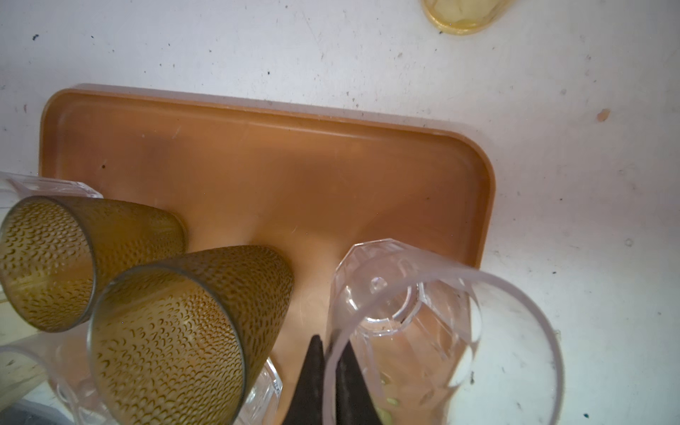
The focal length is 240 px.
**Question:** How far into the scene is the spot at pixel column 408, row 48, counting from the camera (centimetres)? Roughly is fine.
**Answer:** about 17cm

**Question:** How far apart, point to point, are the spot at pixel column 394, row 105 and the spot at pixel column 204, row 89 (centimetres)? Roughly is fine.
**Answer:** about 15cm

**Question:** In this image, which is closer: the spot at pixel column 460, row 66 or the spot at pixel column 275, row 396?
**Answer:** the spot at pixel column 460, row 66

**Question:** Need depth of the spot at pixel column 117, row 153 from the camera. Use centimetres. Roughly is fine.
**Answer:** about 21cm

